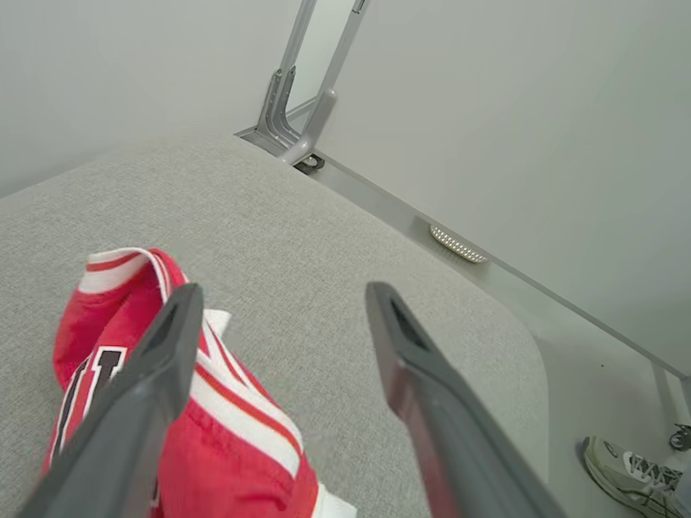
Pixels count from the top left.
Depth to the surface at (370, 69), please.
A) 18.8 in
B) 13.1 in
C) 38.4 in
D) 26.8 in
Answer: C
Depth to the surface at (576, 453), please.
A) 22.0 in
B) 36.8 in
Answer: B
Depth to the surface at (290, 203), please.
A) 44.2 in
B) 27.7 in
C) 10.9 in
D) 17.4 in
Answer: D
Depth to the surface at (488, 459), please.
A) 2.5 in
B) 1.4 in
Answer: A
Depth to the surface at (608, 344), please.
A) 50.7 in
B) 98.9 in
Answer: A
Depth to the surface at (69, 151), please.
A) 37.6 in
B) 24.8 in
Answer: B
